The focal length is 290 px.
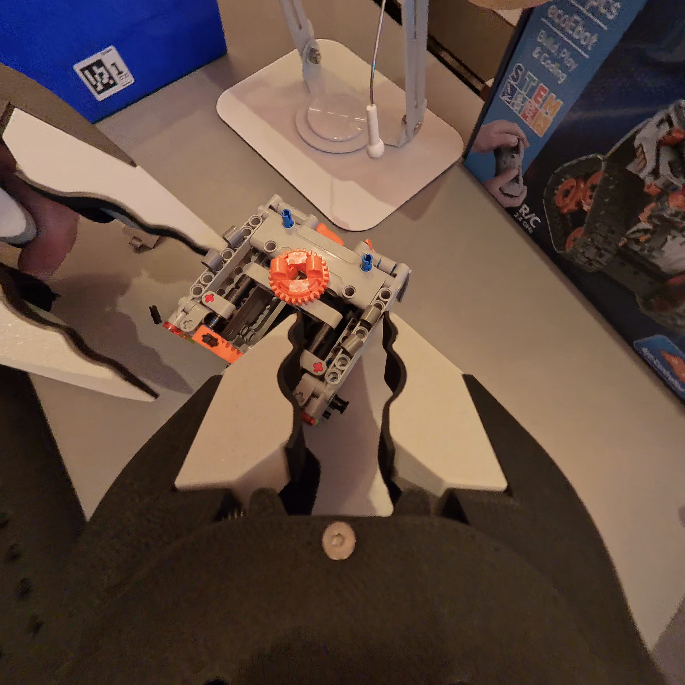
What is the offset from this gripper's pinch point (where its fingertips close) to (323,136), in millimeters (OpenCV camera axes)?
(-20, -188, 130)

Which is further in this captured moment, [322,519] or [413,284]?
[413,284]

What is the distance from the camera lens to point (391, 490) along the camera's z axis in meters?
0.204

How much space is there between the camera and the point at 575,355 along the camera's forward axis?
23.5 centimetres

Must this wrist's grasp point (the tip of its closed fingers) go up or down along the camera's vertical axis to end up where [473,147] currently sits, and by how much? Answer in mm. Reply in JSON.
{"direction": "up", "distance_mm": 166}

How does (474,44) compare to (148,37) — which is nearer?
(148,37)

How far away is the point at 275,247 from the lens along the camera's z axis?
15.0 centimetres

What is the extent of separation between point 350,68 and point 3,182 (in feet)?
1.102

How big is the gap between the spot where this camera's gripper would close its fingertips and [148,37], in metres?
0.350

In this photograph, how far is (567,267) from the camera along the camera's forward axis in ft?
0.811

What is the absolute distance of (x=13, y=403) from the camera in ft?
0.674

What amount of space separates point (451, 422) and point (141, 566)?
0.071m

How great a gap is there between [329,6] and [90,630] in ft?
1.806

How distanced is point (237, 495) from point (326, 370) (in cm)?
7.9

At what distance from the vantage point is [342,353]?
0.139 m

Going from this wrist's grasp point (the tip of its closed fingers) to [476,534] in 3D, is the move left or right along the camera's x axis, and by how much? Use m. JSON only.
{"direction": "right", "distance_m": 0.023}

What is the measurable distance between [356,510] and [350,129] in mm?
340

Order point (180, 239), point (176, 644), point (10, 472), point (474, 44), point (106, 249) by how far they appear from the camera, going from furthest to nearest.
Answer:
point (474, 44), point (106, 249), point (10, 472), point (180, 239), point (176, 644)

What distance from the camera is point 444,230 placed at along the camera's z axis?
0.267 meters

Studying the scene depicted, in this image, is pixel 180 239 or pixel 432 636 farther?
pixel 180 239

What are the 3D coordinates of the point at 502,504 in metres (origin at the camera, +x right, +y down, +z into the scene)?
(0.033, 0.033, 0.059)

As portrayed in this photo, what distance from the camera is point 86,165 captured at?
0.414 feet

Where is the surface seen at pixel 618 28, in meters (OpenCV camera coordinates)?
(0.146, -0.166, 0.152)

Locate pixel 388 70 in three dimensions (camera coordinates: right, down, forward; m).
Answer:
(0.052, -0.307, 0.324)

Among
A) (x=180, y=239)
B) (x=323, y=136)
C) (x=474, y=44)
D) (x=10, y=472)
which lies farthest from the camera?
(x=474, y=44)

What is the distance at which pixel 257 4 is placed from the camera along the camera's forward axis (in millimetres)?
352

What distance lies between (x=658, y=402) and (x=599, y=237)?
13.8 cm
